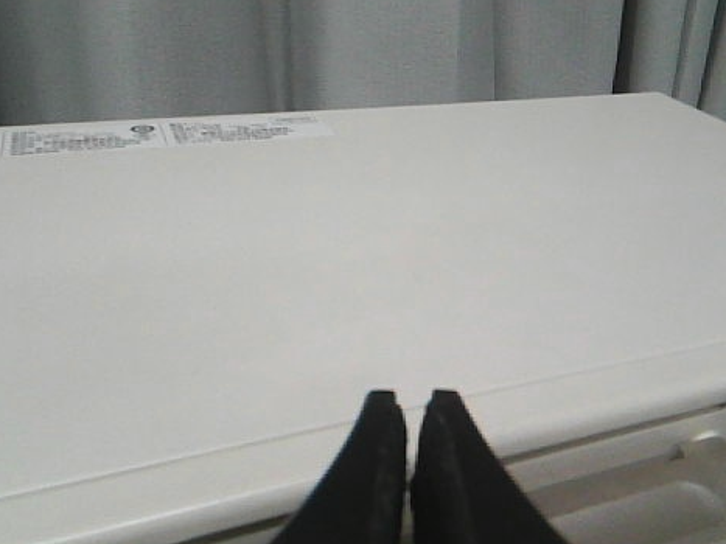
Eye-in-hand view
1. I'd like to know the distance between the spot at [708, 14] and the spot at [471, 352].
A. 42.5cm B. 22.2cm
A. 42.5cm
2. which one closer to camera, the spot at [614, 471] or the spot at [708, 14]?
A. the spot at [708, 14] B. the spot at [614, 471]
B. the spot at [614, 471]
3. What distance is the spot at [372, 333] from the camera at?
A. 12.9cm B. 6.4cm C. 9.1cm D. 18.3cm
D. 18.3cm
